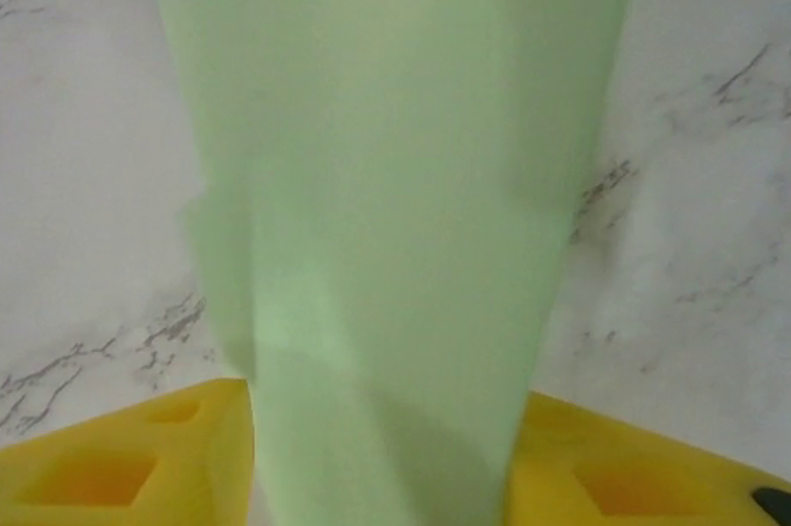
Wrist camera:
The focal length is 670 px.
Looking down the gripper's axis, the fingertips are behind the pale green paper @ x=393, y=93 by 1.5 centimeters.
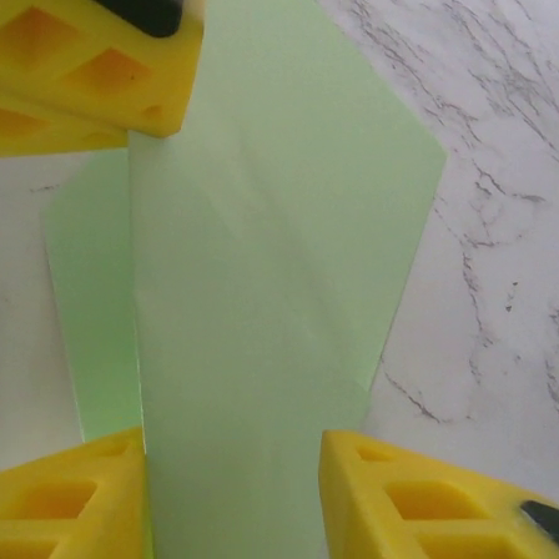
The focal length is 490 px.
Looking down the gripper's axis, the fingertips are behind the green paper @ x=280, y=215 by 6.8 centimeters.
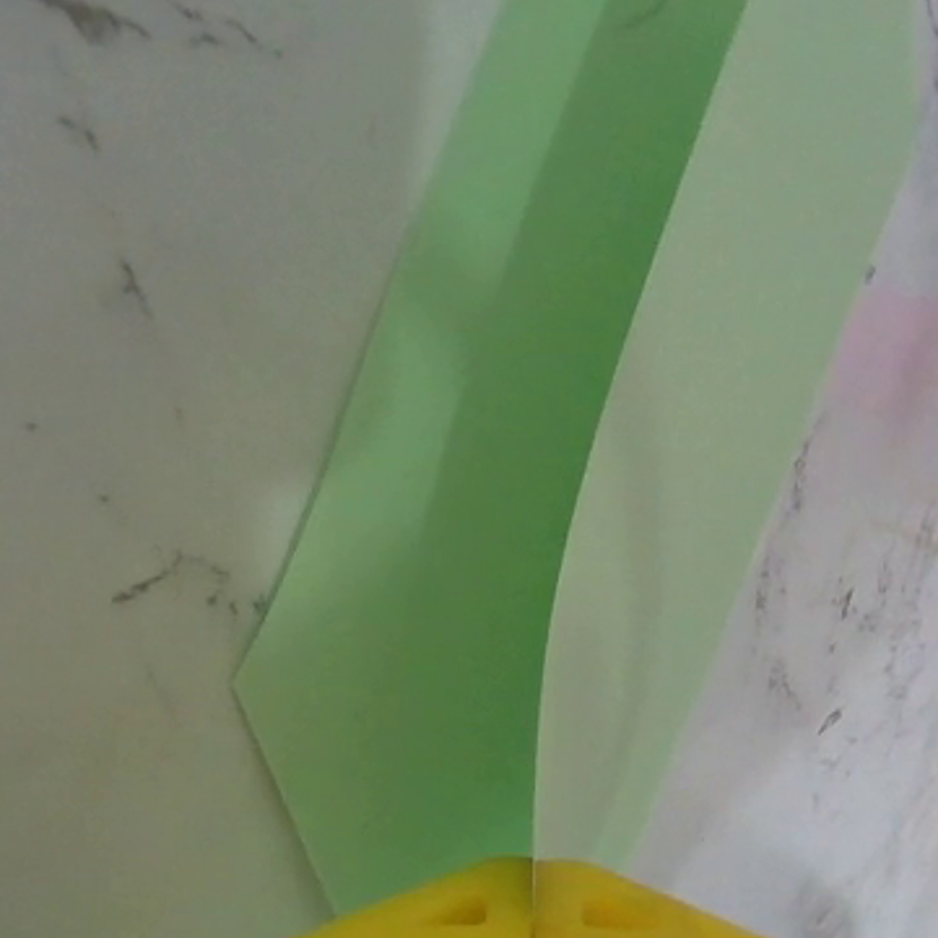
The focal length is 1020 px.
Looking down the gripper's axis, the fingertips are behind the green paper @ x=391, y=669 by 1.1 centimeters.
